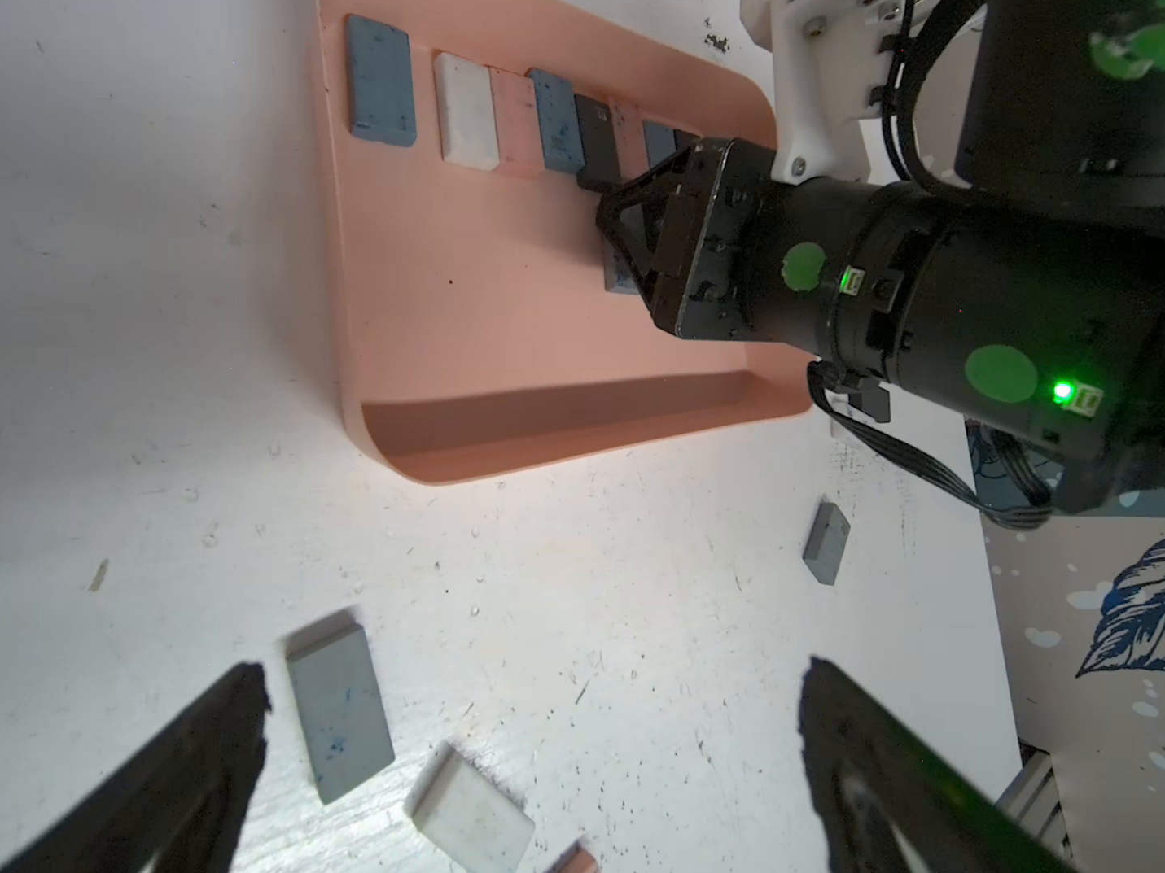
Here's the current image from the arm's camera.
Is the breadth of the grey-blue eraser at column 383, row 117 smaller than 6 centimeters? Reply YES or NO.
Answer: YES
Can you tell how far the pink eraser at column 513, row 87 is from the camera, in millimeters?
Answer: The depth is 258 millimeters.
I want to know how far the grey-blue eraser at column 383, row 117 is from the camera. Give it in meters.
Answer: It's about 0.216 meters away.
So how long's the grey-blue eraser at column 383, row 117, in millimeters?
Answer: Probably 47 millimeters.
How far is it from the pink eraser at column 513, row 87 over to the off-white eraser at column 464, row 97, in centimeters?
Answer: Best guess: 2.9 centimeters.
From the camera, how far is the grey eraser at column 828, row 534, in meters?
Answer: Roughly 0.361 meters from the viewpoint.
